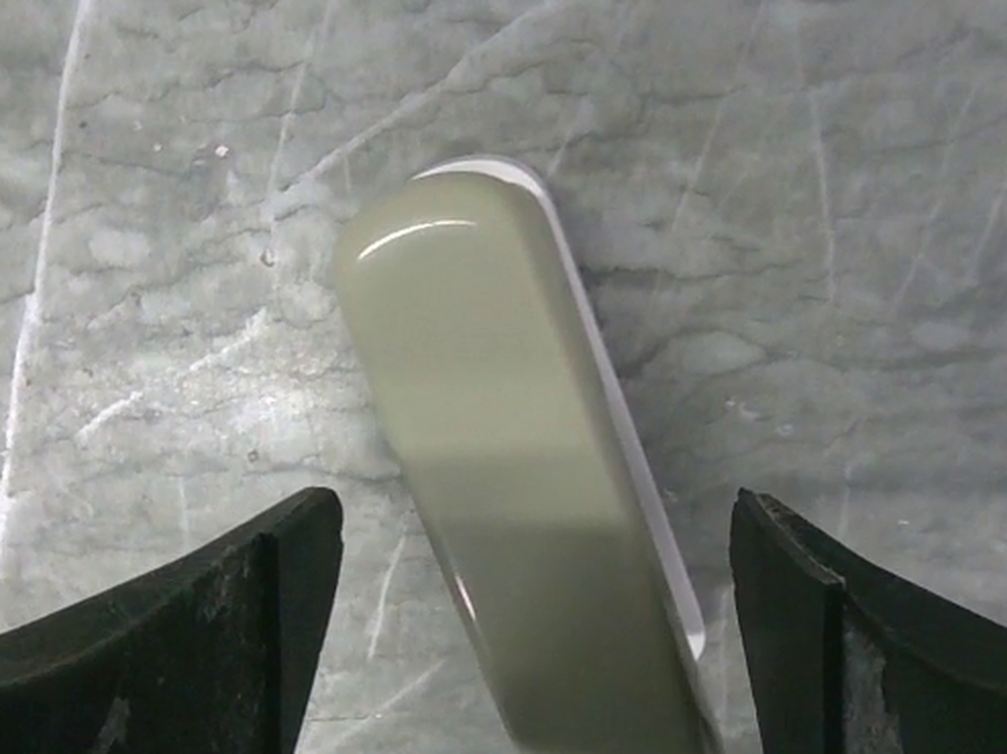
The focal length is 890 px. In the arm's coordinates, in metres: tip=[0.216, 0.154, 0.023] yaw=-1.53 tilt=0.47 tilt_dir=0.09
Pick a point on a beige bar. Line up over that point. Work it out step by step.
Beige bar: pixel (535, 591)
Where the gripper would land: (534, 512)
Gap right in the image: about 0.002 m
Gap up in the image: about 0.004 m
Image right, in the arm's axes = (cos(yaw), sin(yaw)) = (cos(-1.53), sin(-1.53)) = (0.041, -0.999)
Image up, in the arm's axes = (-sin(yaw), cos(yaw)) = (0.999, 0.041)
Move = gap right * image right + gap up * image up = 0.002 * (0.041, -0.999) + 0.004 * (0.999, 0.041) = (0.004, -0.002) m
New position = tip + move = (0.216, 0.154) + (0.004, -0.002) = (0.220, 0.152) m
Distance to move = sqrt(0.004^2 + (-0.002)^2) = 0.004 m
Already lined up (within 0.02 m)? 0.004 < 0.02, so yes
